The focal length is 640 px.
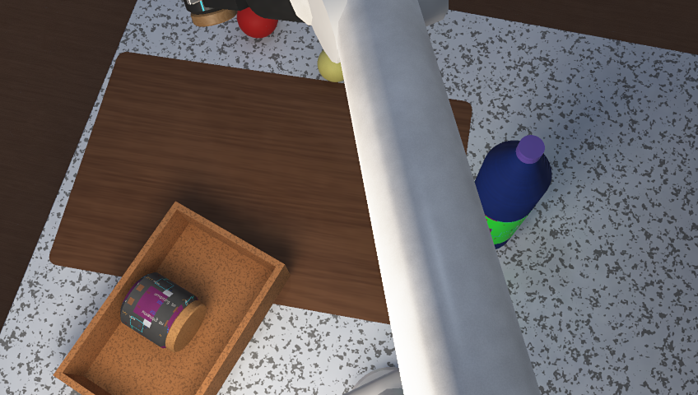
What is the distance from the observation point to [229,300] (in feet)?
3.290

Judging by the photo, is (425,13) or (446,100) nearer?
(446,100)

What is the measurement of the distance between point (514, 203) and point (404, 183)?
16.46 inches

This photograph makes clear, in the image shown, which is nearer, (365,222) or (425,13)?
(425,13)

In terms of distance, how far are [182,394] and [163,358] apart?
0.206ft

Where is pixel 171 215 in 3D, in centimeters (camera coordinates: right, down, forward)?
(-27.1, 2.7, 97.6)

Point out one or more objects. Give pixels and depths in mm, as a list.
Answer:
- jar [162,312]: 911 mm
- bottle [512,184]: 783 mm

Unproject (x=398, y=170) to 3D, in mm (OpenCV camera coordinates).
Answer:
(33, -18, 427)

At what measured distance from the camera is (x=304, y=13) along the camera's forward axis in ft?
2.005

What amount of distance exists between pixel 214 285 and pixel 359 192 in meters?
0.278

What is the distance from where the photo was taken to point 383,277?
419 mm

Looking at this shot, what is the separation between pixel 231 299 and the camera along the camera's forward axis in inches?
39.51

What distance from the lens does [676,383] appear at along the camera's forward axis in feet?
3.102

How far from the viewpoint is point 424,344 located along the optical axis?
1.191ft

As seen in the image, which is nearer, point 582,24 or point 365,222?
point 365,222

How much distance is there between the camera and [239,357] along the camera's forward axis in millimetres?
973

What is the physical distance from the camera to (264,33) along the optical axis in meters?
1.128

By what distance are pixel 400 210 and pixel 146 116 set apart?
2.688 feet
